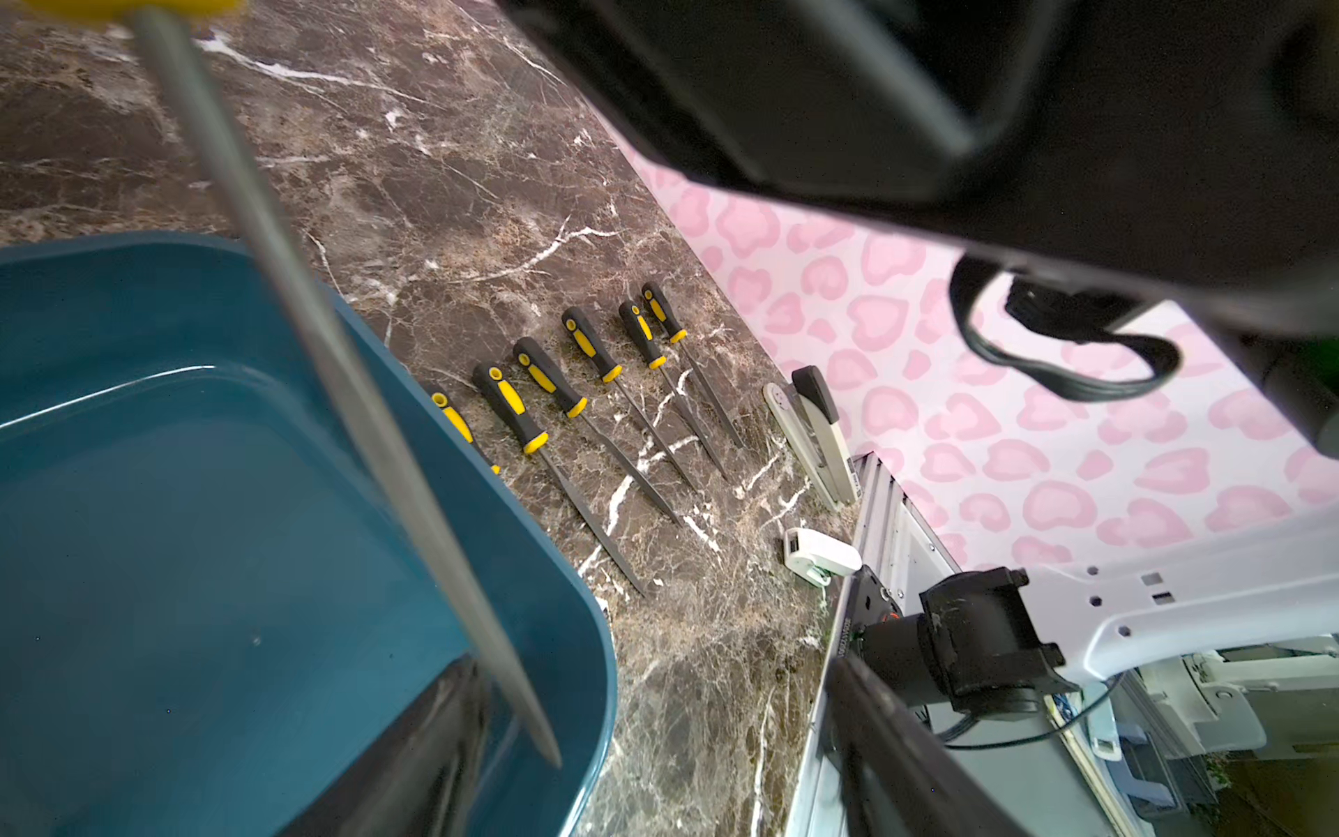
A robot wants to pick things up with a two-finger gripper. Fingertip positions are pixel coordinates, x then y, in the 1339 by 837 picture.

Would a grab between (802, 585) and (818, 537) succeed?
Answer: Yes

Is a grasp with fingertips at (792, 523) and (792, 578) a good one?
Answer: Yes

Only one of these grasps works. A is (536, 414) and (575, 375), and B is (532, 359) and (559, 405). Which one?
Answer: A

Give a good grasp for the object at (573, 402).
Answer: [[500, 333], [590, 428]]

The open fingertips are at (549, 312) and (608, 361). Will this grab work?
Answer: No

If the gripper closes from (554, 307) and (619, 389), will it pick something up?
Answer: Yes

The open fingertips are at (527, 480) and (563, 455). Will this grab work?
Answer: No

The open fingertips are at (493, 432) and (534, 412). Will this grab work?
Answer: Yes

